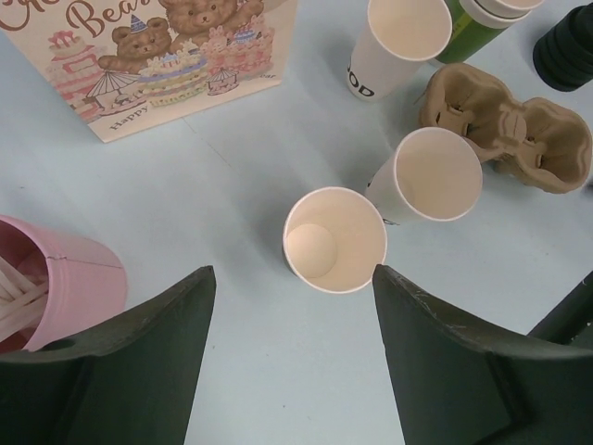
From where the picture was taken, point 488,330 is about 3.1 in away.
In camera coordinates, point 315,137 has a depth of 16.7 in.
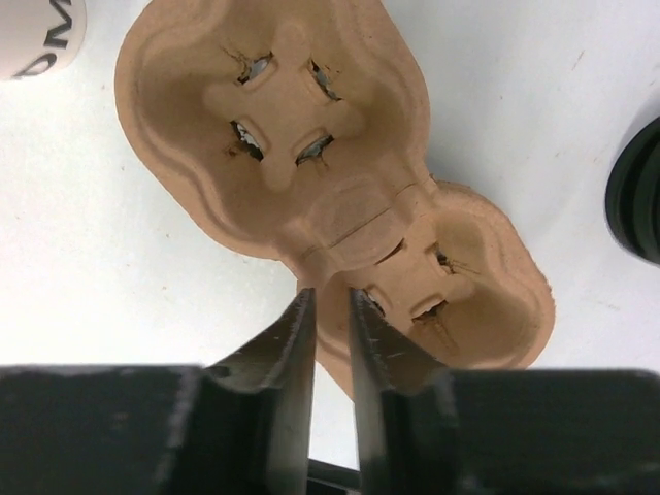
From where the picture was taken, point 55,263 is about 9.2 in away.
In camera coordinates, point 375,116 has a depth of 6.6 in.
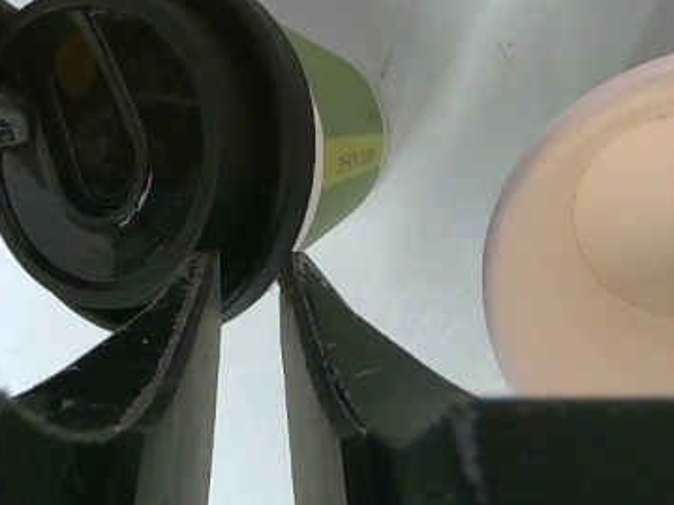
From where the picture was taken, point 190,425 is about 3.7 in away.
In camera coordinates, point 474,367 has a depth of 10.3 in.
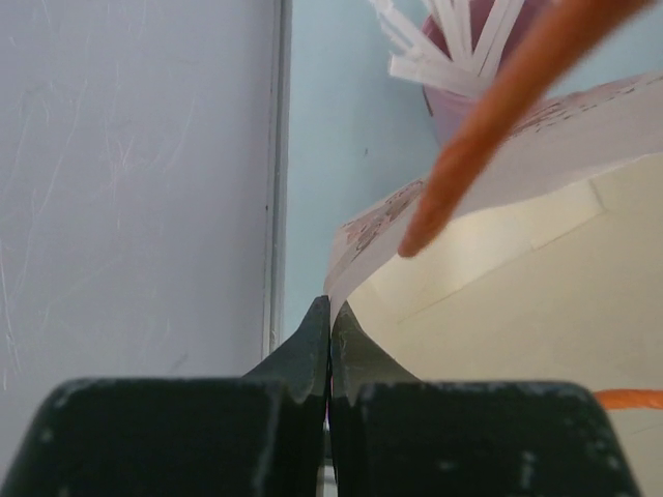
From where the picture was taken, point 57,191 is about 11.3 in away.
In camera coordinates, point 387,413 has a depth of 1.3 in.
